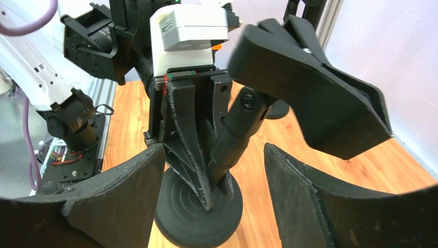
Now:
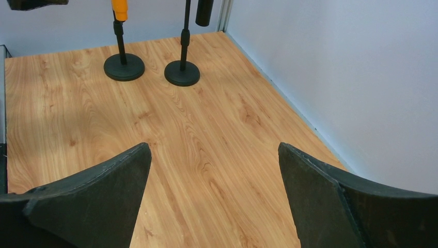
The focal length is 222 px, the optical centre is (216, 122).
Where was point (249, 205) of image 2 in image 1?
out of view
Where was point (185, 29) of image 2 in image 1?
hidden
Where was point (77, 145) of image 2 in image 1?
hidden
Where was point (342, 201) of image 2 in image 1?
on the gripper
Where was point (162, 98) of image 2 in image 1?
hidden
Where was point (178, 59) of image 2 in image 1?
hidden
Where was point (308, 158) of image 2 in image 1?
on the gripper
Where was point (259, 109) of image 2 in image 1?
[364, 155]
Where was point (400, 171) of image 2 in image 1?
out of view
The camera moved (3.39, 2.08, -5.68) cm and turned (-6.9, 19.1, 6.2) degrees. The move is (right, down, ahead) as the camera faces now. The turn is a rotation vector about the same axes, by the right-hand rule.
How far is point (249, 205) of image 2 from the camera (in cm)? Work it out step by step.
In image 1: out of view, so can't triangulate
Depth ~ 47.3 cm
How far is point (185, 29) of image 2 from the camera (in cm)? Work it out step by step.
In image 1: hidden, so can't triangulate
Depth ~ 57.5 cm
